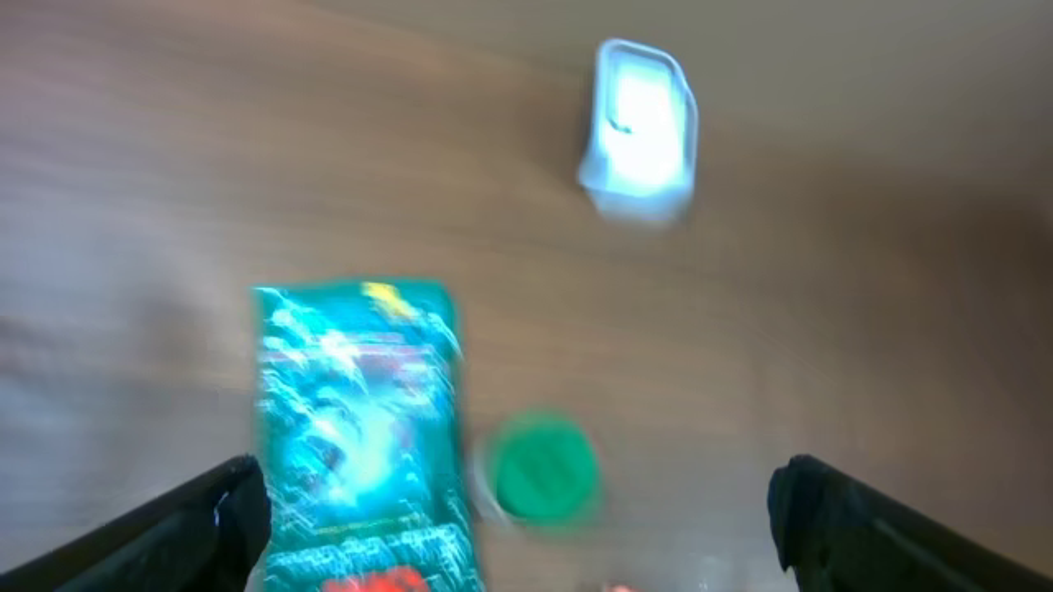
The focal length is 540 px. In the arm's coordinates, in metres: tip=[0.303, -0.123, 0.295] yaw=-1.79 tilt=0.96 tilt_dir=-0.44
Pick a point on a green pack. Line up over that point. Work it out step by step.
Green pack: pixel (356, 346)
Spot straight below the gripper: (386, 544)
Error right in the image ~ -0.039 m
Error up in the image ~ 0.133 m
Image right, in the arm's axes = (cos(yaw), sin(yaw)) = (cos(-1.79), sin(-1.79)) = (-0.217, -0.976)
Image up, in the arm's axes = (-sin(yaw), cos(yaw)) = (0.976, -0.217)
Move = error right * image right + error up * image up = -0.039 * (-0.217, -0.976) + 0.133 * (0.976, -0.217) = (0.138, 0.009) m
Target = tip + move = (0.303, -0.123) + (0.138, 0.009) = (0.441, -0.114) m
Distance to move = sqrt(0.138**2 + 0.009**2) = 0.138 m
Lined up before moving (within 0.02 m)? 0.138 >= 0.02, so no
